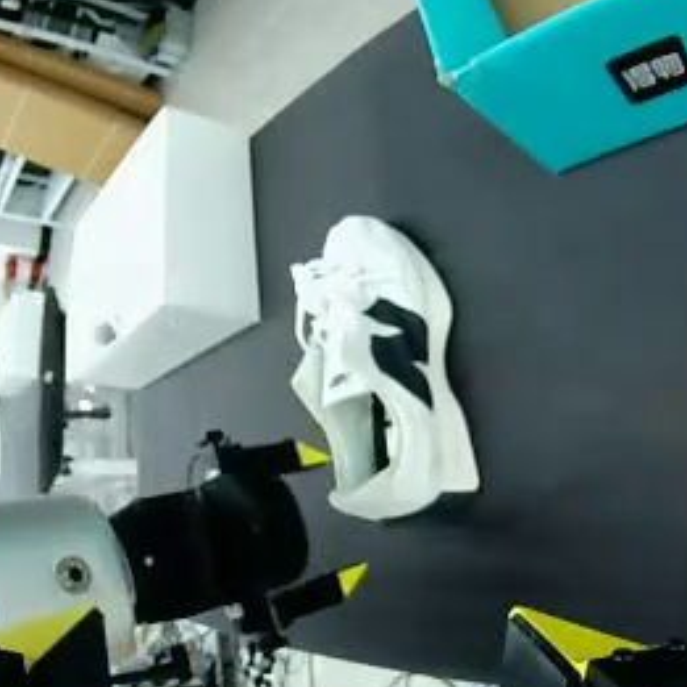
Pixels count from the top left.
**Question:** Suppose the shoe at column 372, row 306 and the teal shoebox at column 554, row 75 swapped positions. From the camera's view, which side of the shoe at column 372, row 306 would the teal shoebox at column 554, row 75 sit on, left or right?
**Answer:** Left

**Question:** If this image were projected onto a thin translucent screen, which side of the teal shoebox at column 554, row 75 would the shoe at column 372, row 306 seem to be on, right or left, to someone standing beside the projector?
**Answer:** Left

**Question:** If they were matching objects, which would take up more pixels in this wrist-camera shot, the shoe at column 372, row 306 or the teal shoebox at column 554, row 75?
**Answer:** The teal shoebox

